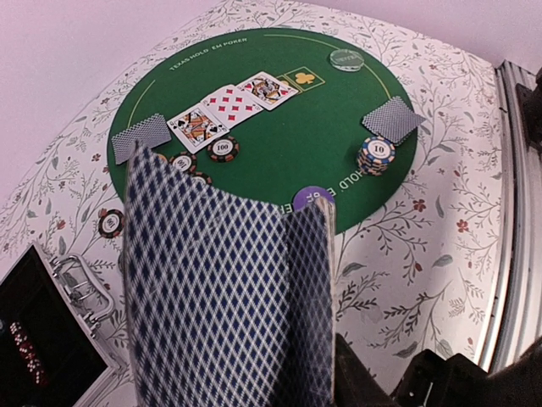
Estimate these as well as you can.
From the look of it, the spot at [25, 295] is 261 mm from the camera.
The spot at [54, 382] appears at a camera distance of 213 mm.
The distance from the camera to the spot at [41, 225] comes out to 334 mm.
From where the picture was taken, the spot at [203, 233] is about 66 mm away.
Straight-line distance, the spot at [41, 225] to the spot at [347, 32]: 660 mm.
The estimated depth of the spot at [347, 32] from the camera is 523 mm.
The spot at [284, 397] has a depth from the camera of 71 mm.
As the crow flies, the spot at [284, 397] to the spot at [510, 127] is 587 mm.
